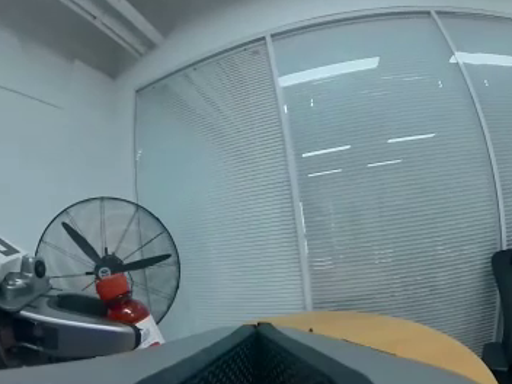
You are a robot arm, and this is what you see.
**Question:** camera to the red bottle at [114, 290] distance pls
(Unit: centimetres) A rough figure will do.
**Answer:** 17

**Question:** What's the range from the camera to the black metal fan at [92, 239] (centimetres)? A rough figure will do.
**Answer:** 96

